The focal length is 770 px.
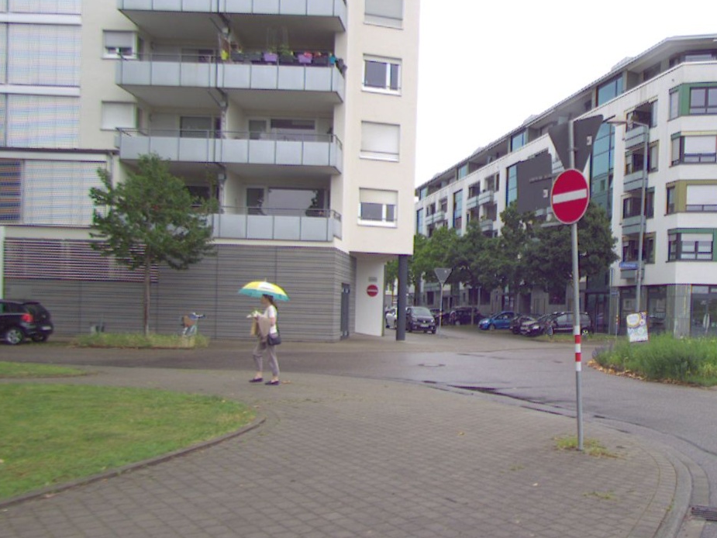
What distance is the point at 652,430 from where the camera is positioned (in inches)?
388

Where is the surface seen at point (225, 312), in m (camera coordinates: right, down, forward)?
(-4.96, 1.65, 30.46)

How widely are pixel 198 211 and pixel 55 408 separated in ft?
63.5

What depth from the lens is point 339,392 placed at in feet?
44.2

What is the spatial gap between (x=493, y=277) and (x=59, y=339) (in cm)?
3197

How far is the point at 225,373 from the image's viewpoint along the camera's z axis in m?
18.0

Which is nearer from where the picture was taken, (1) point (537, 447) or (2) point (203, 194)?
(1) point (537, 447)

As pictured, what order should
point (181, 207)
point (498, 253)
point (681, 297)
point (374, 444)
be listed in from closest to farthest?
point (374, 444)
point (181, 207)
point (681, 297)
point (498, 253)

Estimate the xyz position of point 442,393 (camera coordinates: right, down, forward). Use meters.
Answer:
(1.55, 2.20, 14.03)

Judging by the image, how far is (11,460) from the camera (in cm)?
661

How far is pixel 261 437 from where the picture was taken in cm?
811

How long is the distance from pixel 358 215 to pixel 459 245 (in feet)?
106

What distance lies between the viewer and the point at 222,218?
30.6 metres

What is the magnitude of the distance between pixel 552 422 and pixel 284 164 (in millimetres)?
21701

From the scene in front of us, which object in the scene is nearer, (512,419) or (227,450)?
(227,450)

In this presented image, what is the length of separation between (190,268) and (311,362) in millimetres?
10675

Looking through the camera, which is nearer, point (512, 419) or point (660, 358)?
point (512, 419)

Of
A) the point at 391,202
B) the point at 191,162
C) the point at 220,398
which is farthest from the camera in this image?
the point at 391,202

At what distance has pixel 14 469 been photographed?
20.7 feet

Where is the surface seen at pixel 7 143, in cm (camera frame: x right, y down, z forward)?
(-1382, -474, 3370)

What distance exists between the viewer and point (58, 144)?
33.4 metres

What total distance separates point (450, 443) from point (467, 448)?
32 cm

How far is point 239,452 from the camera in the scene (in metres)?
7.30
